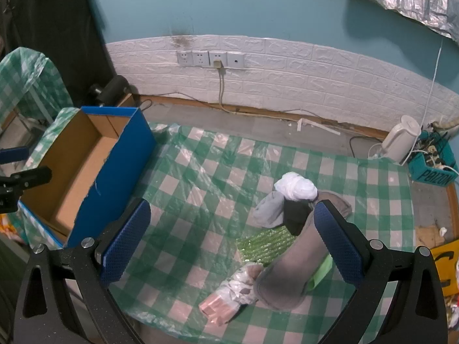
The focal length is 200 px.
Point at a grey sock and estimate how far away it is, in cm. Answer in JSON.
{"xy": [268, 213], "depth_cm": 31.5}
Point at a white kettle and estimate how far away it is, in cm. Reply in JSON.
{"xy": [396, 146], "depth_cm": 66.9}
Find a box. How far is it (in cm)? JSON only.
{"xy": [97, 158], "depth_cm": 45.1}
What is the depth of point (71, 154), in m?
0.409
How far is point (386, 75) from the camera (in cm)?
64.3
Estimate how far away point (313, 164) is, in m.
0.394
